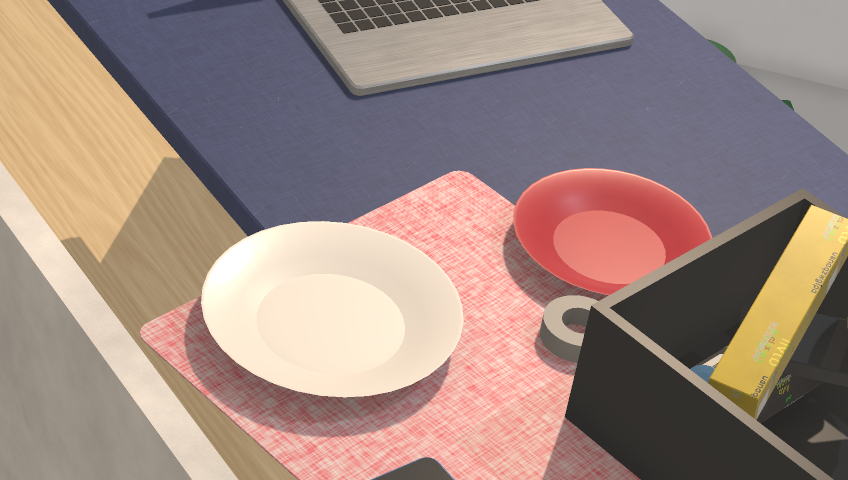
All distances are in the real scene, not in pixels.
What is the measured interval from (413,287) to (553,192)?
0.192 m

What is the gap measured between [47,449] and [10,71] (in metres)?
2.142

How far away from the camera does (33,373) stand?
1103 mm

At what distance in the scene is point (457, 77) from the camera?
6.219 ft

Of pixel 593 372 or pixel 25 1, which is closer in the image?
pixel 593 372

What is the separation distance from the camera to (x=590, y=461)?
1.511 metres

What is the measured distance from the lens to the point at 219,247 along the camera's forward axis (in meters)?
2.897

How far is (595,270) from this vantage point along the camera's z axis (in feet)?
5.533

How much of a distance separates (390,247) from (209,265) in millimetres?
1246

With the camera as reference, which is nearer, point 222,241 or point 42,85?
point 222,241

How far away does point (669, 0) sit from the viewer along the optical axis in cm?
283.5

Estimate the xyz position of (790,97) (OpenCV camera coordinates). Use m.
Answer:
(0.535, -0.208, 2.819)

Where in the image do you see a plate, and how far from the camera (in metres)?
(332, 309), 1.605 metres

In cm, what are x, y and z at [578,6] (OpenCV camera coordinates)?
(16.0, -24.2, 200.5)

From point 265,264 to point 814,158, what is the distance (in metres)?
0.574

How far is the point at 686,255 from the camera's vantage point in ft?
5.024

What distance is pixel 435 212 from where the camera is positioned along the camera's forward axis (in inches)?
68.02

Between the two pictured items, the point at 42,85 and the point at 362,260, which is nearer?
the point at 362,260
